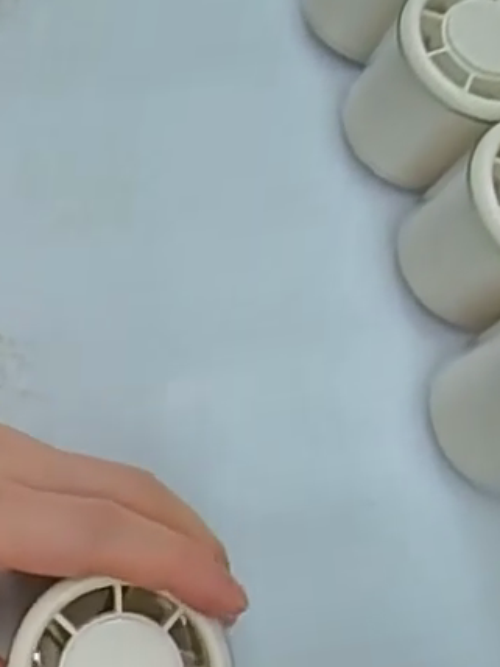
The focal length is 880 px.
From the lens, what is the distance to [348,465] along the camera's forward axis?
317 mm

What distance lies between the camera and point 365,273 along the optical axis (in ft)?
1.119

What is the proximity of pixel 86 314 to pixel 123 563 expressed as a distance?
0.406 feet

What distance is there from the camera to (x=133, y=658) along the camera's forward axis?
220mm

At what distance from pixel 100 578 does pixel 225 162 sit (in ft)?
0.585

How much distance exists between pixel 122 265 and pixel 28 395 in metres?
0.060

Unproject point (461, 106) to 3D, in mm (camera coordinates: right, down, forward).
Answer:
(69, -75, 304)

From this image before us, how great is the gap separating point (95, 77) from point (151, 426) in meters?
0.144

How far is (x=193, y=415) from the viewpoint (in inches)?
12.45

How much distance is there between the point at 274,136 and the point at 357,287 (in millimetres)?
67

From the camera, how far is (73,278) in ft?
1.053

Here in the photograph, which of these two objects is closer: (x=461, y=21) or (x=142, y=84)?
(x=461, y=21)

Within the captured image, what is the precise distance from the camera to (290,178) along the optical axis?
34.7 centimetres

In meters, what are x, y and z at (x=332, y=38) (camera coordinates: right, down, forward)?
(0.032, -0.117, 0.357)

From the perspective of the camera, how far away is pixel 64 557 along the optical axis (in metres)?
0.214

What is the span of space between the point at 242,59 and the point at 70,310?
0.418 feet

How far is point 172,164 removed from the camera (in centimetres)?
33.7

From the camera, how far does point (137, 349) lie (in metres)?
0.317

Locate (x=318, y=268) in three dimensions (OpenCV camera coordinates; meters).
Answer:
(0.025, -0.024, 0.340)
